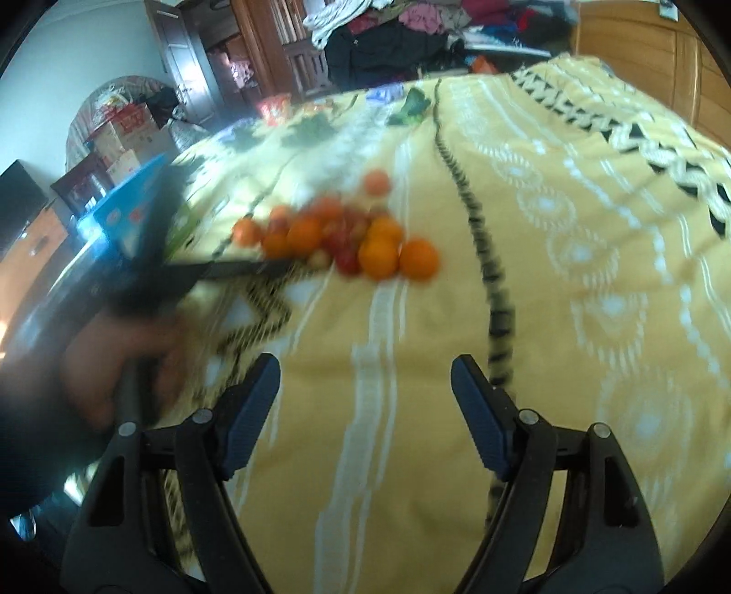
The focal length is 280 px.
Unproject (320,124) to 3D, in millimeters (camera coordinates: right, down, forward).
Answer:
(-94, -381, 560)

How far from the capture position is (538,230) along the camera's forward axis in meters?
0.229

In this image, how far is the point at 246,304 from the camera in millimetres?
258

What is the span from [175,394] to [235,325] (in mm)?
87

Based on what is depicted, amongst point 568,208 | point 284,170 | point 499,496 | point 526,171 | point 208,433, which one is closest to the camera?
point 208,433

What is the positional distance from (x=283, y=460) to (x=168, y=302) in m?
0.125

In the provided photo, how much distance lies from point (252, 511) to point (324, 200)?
0.992 ft

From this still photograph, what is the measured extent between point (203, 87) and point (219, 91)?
26.9cm

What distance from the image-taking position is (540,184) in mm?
288

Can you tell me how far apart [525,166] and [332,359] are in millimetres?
366

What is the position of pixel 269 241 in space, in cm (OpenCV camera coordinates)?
(-10.2, -5.6, 30.0)

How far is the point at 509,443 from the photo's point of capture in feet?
0.207

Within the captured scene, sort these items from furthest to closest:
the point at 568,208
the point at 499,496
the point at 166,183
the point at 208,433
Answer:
the point at 568,208 > the point at 166,183 > the point at 499,496 > the point at 208,433

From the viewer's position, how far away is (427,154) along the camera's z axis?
40.1 cm

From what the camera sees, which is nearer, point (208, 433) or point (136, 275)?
point (208, 433)

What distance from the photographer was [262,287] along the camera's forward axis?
27.1cm

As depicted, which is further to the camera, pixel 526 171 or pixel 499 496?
pixel 526 171

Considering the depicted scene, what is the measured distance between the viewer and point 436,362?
0.569 ft

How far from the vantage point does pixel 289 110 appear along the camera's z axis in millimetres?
857

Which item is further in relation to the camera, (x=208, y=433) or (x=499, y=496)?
(x=499, y=496)

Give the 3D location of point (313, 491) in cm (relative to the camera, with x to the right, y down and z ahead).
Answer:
(-2.7, 11.5, 12.8)

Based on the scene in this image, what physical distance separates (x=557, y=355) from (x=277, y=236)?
0.290 metres

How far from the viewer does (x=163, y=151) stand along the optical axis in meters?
1.408
